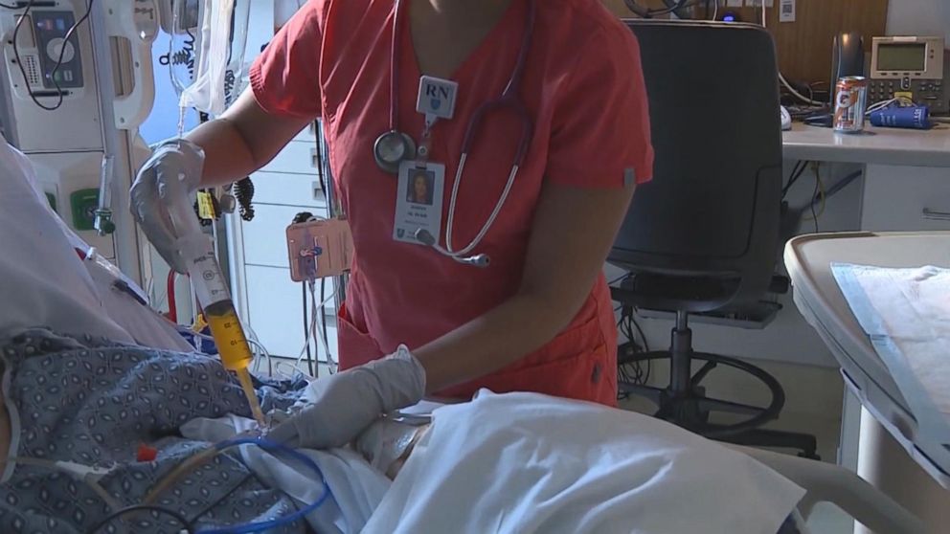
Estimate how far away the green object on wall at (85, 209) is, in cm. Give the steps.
Opposite edges: (84, 188), (84, 230)
True size ≈ 7.8 cm
Size in the image = 230 - 188 = 42 px
Focal length ≈ 940 px
Distance = focal length · true size / size in the image = 940 · 7.8 / 42 = 174.6 cm
